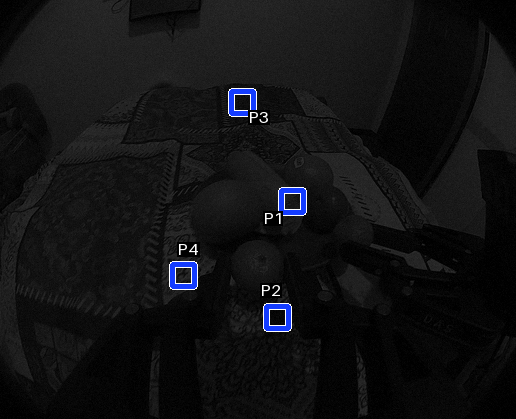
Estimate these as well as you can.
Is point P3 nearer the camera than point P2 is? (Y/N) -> N
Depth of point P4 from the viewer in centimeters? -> Approximately 17.0 cm
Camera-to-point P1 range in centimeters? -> Approximately 17.5 cm
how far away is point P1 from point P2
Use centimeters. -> Approximately 10.3 cm
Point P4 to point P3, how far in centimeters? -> Approximately 43.2 cm
